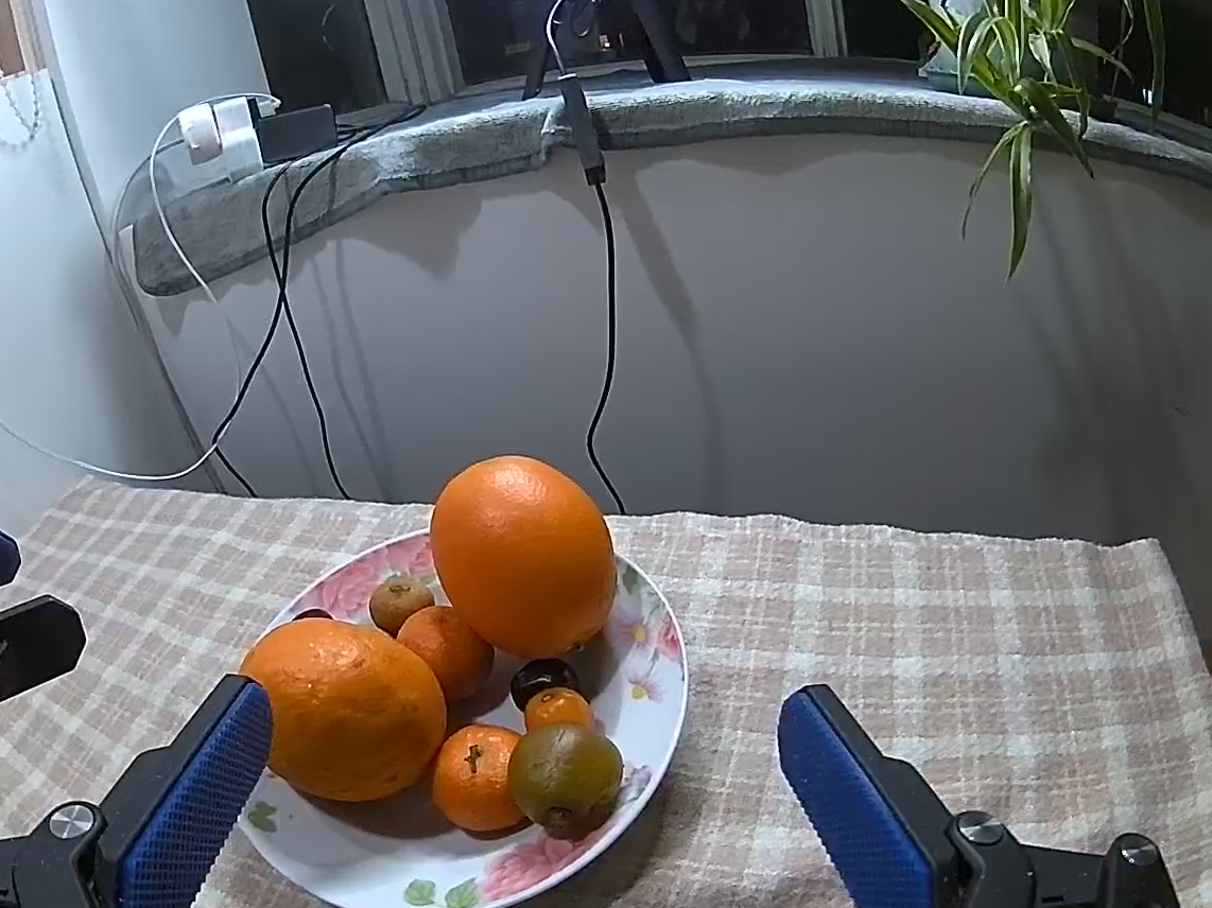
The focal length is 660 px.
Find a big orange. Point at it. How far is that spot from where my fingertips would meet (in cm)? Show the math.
Where the fingertips would meet: pixel (527, 685), depth ≈ 12.9 cm
Big orange: pixel (524, 556), depth ≈ 21.8 cm
Ahead = object depth − fingertip depth = 21.8 − 12.9 = 8.9 cm
Right of the fingertips ≈ 0.0 cm
Down from the fingertips ≈ -2.0 cm
Straight-line distance = √(ahead² + right² + down²) = √(8.9² + 0.0² + (-2.0)²) = 9.1 cm
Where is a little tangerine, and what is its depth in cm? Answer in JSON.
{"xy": [471, 771], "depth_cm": 19.5}
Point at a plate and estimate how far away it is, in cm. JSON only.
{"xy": [388, 857], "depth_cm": 19.5}
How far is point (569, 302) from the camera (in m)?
0.433
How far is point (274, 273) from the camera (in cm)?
49.3
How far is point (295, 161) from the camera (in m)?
0.423
